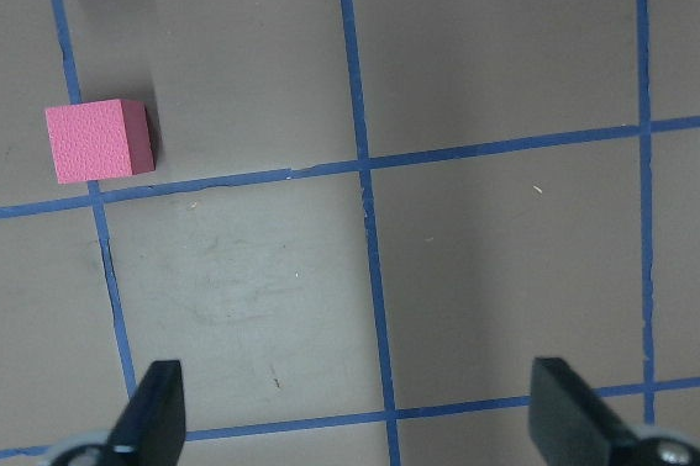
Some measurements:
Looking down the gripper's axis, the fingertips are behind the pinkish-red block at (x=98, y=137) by 29cm.
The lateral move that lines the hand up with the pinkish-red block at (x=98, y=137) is 18cm to the left.
